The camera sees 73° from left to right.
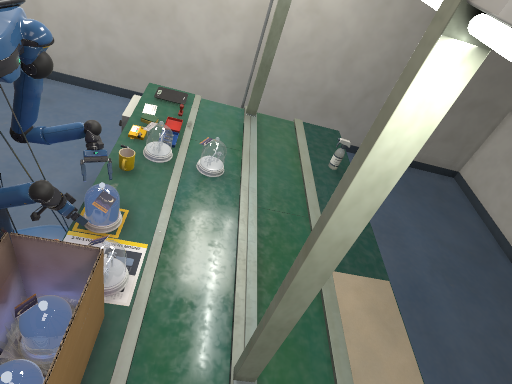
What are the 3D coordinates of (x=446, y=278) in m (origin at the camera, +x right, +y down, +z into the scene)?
(1.658, 0.753, 3.020)

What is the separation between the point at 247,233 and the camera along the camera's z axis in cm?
172.7

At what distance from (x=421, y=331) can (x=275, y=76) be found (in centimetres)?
264.6

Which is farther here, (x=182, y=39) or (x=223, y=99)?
(x=223, y=99)

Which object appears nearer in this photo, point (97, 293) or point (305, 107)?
point (97, 293)

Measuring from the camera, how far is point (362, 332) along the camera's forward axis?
1.494m

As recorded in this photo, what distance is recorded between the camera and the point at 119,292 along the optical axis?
1332mm

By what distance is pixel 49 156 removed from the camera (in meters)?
2.794

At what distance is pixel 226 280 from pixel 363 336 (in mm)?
632

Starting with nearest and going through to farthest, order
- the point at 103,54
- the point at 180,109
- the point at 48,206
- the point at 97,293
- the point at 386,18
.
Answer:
the point at 97,293, the point at 48,206, the point at 180,109, the point at 386,18, the point at 103,54

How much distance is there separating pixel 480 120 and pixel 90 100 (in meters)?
4.232

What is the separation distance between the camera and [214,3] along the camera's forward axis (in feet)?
10.290

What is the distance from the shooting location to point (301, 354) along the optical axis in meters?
1.356

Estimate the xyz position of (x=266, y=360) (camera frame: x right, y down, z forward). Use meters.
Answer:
(0.033, 0.532, 1.095)

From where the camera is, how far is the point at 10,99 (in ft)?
10.448

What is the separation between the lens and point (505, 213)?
3635 mm

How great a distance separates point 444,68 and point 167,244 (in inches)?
52.50

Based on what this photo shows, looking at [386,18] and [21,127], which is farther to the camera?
[386,18]

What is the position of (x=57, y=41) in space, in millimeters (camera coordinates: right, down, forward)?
(-1921, -1456, 3358)

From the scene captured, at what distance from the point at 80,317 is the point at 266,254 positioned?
929mm

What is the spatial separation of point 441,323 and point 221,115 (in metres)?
2.278

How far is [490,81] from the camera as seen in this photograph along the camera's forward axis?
3.615m

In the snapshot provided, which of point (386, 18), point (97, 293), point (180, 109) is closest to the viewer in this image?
point (97, 293)
